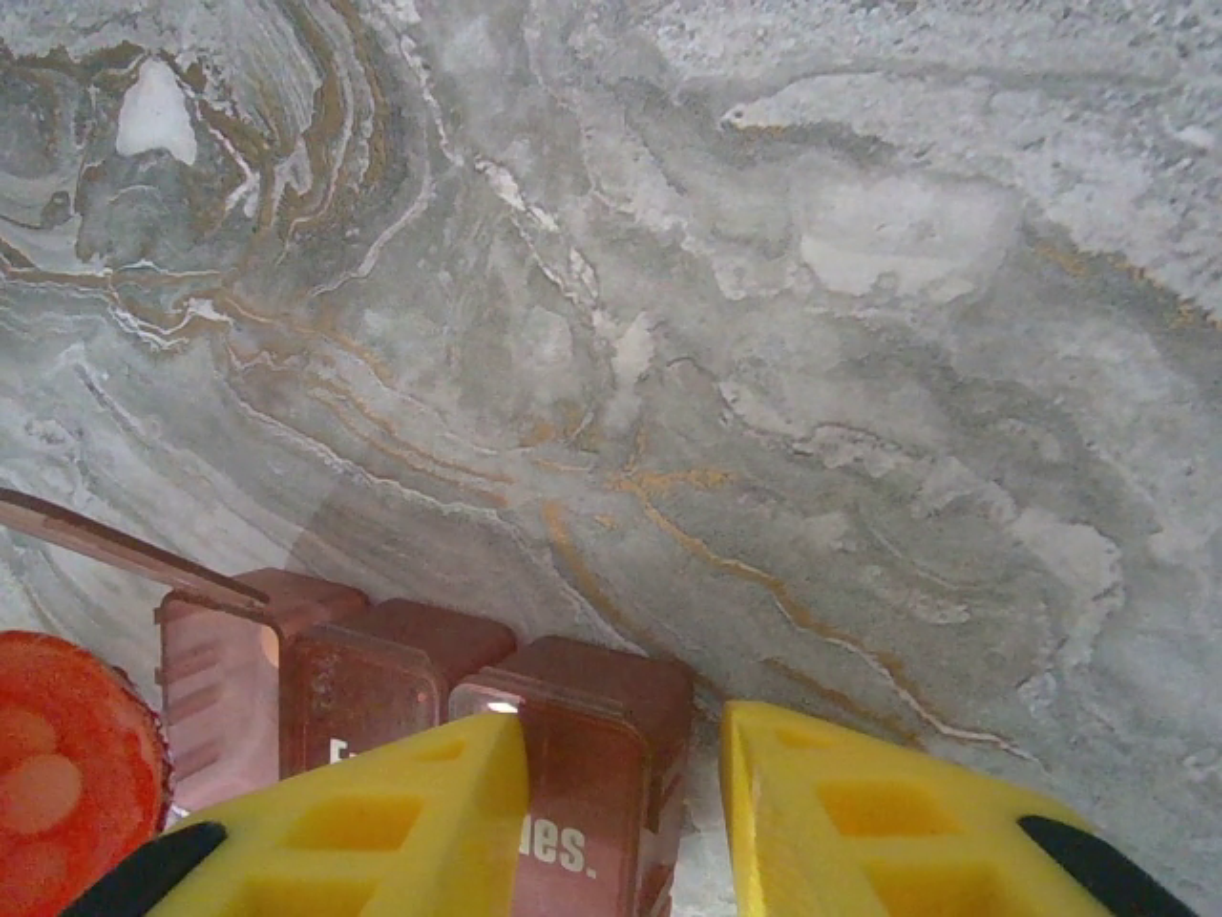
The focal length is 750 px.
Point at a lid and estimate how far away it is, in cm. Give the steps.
Position in the image: (367, 679)
Edges: (281, 708), (508, 630)
Span in pixels = sqrt((508 - 281)**2 + (708 - 630)**2) = 240 px
True span ~ 3.5 cm
Depth = focal length * true span / span in pixels = 750 * 3.5 / 240 = 10.9 cm
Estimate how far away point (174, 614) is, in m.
0.115
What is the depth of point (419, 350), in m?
0.120
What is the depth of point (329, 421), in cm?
12.9
